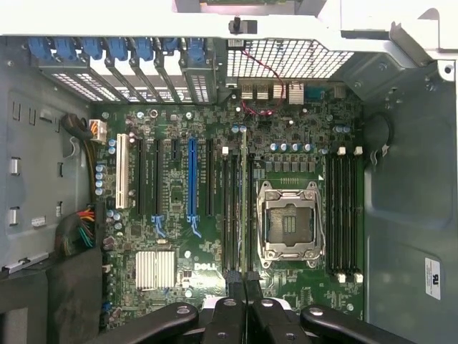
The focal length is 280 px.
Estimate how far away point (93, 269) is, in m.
0.288
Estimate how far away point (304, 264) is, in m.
0.336
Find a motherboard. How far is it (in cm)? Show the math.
Position in the image: (212, 190)
Endpoints: (107, 214), (362, 204)
Size in pixels = √((362 - 107)² + (214 - 204)²) = 255 px
Actual size ≈ 30.4 cm
Distance = focal length × actual size / size in pixels = 280 × 30.4 / 255 = 33.4 cm
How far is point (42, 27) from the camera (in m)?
0.187
